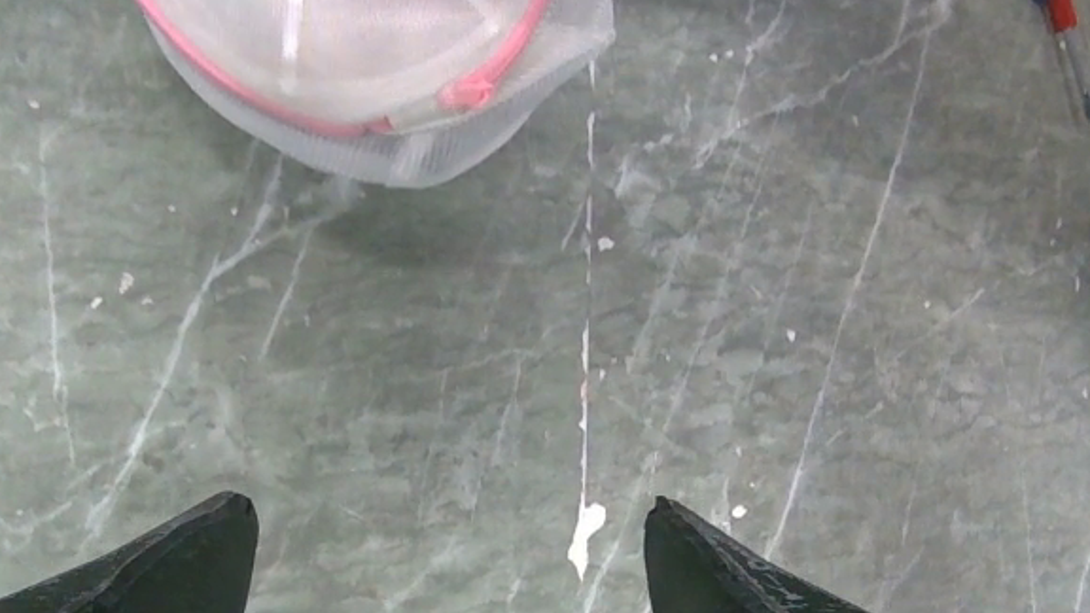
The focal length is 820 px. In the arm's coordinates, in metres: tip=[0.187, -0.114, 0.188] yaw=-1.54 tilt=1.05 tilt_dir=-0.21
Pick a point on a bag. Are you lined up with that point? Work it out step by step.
Bag: at (379, 59)
Going straight down, the gripper lands at: (282, 507)
Gap right in the picture ≈ 0.009 m
Gap up in the picture ≈ 0.139 m
Picture right, in the arm's axes = (cos(yaw), sin(yaw)) = (cos(-1.54), sin(-1.54)) = (0.031, -1.000)
Picture up, in the arm's axes = (-sin(yaw), cos(yaw)) = (1.000, 0.031)
Move = gap right · picture right + gap up · picture up = 0.009 · (0.031, -1.000) + 0.139 · (1.000, 0.031) = (0.139, -0.005) m
New position = tip + move = (0.187, -0.114) + (0.139, -0.005) = (0.326, -0.119) m
Length of the move = √(0.139² + (-0.005)²) = 0.139 m
Lined up (within 0.02 m)? 0.139 ≥ 0.02, so no
